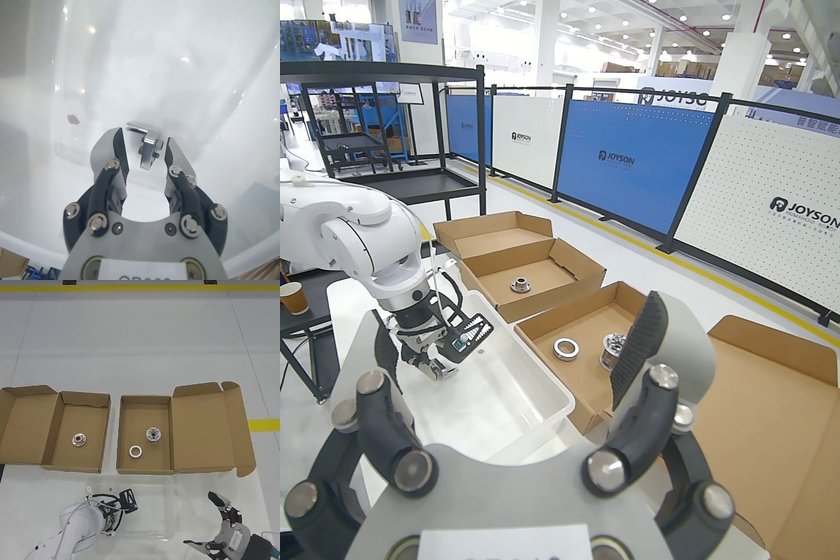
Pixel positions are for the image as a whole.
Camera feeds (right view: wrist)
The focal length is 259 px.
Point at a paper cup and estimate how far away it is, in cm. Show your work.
Location: (291, 297)
Opposite edges: (286, 283), (297, 315)
Apparent size = sqrt((297 - 286)**2 + (315 - 283)**2) = 34 px
Physical size ~ 10.9 cm
Depth = focal length * physical size / apparent size = 259 * 10.9 / 34 = 83.0 cm
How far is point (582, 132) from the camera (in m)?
2.175
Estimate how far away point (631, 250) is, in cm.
191.7
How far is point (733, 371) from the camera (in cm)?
37.7
